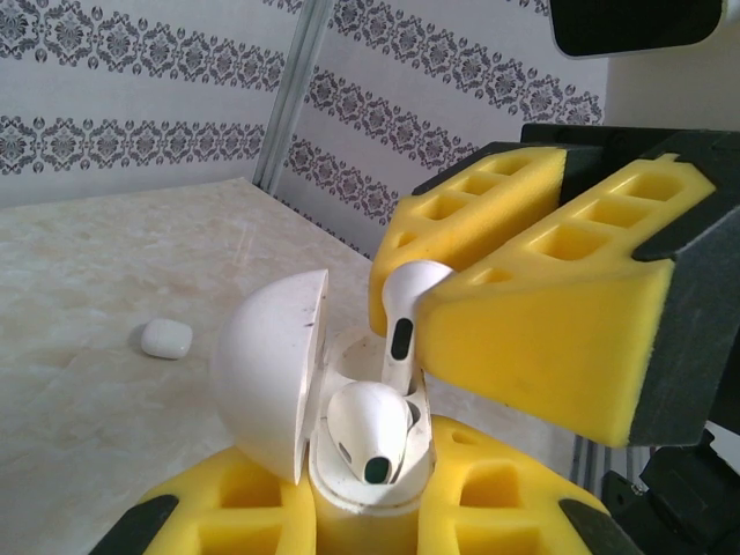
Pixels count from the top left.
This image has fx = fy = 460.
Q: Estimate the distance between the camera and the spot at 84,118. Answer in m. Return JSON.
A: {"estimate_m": 0.578}
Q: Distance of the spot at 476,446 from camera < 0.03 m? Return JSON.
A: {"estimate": false}
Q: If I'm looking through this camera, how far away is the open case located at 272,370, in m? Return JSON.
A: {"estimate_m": 0.065}
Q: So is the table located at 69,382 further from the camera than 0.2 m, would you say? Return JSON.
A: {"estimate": true}
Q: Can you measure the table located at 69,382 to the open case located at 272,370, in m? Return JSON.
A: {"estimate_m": 0.400}
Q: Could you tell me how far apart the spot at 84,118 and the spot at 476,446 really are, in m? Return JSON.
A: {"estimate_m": 0.670}
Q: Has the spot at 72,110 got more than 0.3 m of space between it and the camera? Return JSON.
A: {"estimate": true}
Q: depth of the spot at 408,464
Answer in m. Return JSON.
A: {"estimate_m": 0.068}
